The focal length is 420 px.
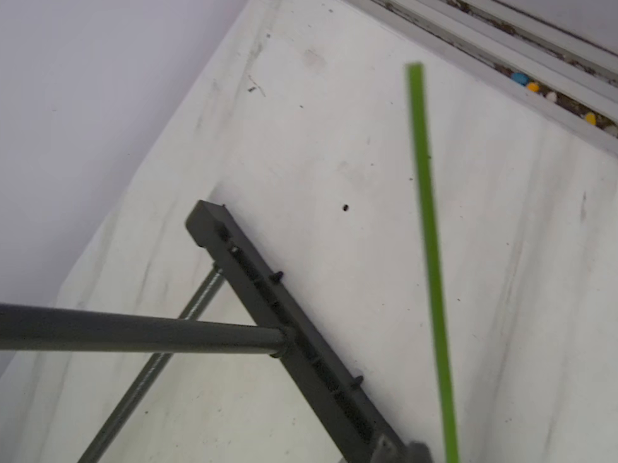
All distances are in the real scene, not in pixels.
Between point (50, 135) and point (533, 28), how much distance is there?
0.46 m

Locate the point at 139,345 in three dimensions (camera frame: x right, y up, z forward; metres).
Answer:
(-0.077, -0.050, 0.224)

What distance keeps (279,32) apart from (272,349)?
0.957 ft

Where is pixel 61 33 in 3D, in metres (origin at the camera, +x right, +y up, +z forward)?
(-0.216, 0.168, 0.439)

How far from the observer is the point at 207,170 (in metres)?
0.44

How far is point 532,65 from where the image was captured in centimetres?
26.8

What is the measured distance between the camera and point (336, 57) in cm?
37.3

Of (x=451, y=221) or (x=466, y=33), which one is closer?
(x=451, y=221)

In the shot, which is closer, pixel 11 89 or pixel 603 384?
pixel 603 384

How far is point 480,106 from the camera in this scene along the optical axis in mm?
273

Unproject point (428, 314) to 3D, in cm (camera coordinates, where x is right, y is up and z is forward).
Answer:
(7.7, -4.9, 26.2)

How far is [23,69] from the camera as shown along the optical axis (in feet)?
1.45

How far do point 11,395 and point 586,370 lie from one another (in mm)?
599

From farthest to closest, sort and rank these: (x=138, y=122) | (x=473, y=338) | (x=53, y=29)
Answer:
(x=138, y=122) > (x=53, y=29) > (x=473, y=338)

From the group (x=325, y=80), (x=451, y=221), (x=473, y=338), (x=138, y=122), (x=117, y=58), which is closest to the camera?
(x=473, y=338)

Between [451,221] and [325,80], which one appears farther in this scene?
[325,80]

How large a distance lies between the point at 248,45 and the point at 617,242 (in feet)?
1.26

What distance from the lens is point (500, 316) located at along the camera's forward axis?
23.2 cm

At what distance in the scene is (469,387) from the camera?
234mm

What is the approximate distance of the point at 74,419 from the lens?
473 mm

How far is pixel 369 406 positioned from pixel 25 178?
1.373ft

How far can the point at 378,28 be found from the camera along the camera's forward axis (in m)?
0.35

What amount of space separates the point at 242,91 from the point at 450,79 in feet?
0.73
